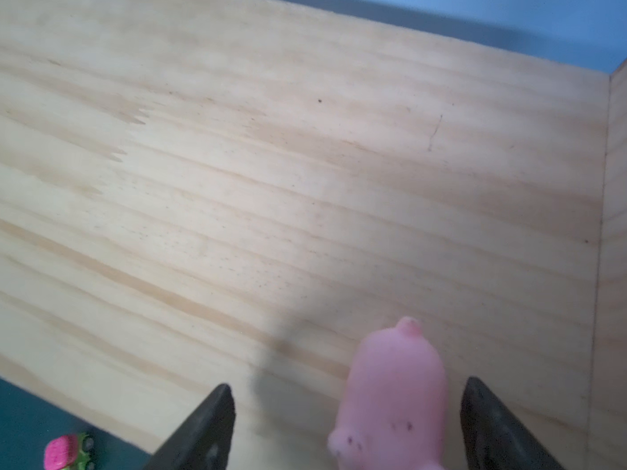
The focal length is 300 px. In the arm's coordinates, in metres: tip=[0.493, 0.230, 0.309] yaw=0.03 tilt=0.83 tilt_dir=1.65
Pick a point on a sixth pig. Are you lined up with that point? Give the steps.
Sixth pig: at (392, 421)
Spot straight below the gripper: (337, 397)
Error right in the image ≈ 0.015 m
Error up in the image ≈ -0.002 m
Image right, in the arm's axes = (cos(yaw), sin(yaw)) = (cos(0.03), sin(0.03)) = (1.000, 0.030)
Image up, in the arm's axes = (-sin(yaw), cos(yaw)) = (-0.030, 1.000)
Move = error right × image right + error up × image up = 0.015 × (1.000, 0.030) + (-0.002) × (-0.030, 1.000) = (0.015, -0.002) m
Target = tip + move = (0.493, 0.230) + (0.015, -0.002) = (0.508, 0.228) m
Distance to move = √(0.015² + (-0.002)²) = 0.015 m
Lined up (within 0.02 m)? 0.015 < 0.02, so yes
